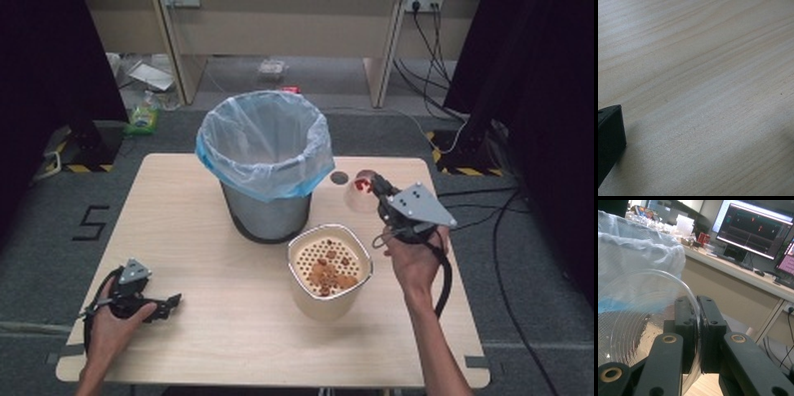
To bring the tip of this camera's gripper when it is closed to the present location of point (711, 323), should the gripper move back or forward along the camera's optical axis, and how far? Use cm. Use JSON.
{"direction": "back", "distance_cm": 3.4}

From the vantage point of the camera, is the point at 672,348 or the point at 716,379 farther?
the point at 716,379

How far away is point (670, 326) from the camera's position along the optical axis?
85 mm

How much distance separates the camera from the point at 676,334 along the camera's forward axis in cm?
7.3

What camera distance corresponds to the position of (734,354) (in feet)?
0.21

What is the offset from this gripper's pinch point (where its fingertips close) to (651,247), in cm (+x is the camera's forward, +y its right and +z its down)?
(7.6, -4.4, -6.1)

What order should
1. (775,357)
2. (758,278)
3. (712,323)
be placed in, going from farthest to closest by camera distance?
1. (775,357)
2. (758,278)
3. (712,323)

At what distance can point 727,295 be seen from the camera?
1.54m

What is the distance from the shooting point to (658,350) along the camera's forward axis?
62 mm

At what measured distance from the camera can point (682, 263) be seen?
0.822ft

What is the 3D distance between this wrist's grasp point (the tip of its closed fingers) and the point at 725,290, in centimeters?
144.2

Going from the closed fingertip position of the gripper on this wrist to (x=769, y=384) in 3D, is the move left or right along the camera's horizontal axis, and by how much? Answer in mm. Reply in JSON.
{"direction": "right", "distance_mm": 23}

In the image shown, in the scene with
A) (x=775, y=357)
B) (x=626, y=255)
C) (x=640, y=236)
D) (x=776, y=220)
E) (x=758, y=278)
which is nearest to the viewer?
(x=626, y=255)

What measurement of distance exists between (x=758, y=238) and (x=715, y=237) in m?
0.39

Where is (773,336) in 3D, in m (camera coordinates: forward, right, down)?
(1.517, 0.627, 0.315)

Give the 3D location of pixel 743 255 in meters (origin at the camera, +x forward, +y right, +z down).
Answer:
(1.789, 0.459, -0.410)

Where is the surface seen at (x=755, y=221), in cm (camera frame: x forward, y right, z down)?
(163.1, 51.8, -67.6)

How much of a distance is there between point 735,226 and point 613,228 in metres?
1.53

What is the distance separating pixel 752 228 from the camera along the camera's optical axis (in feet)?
5.43

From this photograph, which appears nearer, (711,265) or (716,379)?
(716,379)

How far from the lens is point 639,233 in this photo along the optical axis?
0.35m

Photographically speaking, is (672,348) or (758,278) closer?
(672,348)

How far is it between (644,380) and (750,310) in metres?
1.54

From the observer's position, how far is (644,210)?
5.507 ft

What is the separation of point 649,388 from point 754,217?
5.955 ft

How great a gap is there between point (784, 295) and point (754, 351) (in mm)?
1460

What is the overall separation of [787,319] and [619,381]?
1.58 m
